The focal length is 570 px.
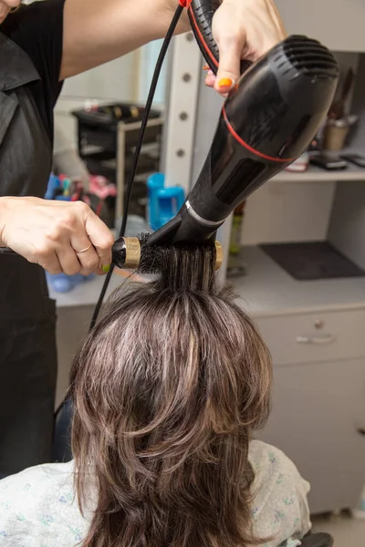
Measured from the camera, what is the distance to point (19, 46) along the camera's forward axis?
0.92 metres

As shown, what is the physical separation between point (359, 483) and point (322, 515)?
21 cm

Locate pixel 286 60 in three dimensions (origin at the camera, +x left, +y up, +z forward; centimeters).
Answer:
(-10, 20, 52)

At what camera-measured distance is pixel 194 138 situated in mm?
1424

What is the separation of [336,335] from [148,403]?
964mm

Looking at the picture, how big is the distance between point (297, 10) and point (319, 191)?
76cm

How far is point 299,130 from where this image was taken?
0.55 meters

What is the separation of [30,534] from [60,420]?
390 mm

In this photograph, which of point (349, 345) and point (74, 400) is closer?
point (74, 400)

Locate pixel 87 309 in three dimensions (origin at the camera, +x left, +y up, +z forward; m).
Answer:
(0.23, -0.09, 1.37)

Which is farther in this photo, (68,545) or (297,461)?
(297,461)

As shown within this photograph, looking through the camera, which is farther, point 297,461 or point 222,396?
point 297,461

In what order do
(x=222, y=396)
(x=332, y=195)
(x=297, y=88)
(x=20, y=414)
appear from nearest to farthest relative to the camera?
(x=297, y=88)
(x=222, y=396)
(x=20, y=414)
(x=332, y=195)

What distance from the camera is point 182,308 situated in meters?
0.73

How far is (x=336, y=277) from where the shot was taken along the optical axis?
1.69 metres

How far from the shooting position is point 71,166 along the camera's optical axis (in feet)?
5.39

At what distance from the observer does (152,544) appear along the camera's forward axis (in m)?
0.77

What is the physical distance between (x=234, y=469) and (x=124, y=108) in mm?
1457

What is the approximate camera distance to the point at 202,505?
2.54ft

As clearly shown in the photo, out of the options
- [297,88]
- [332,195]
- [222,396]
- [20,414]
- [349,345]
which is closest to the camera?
[297,88]

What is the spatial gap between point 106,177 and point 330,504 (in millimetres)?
1318

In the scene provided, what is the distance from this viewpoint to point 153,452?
0.72m

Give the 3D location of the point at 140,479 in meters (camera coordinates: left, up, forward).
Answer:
(0.06, -0.27, 0.74)
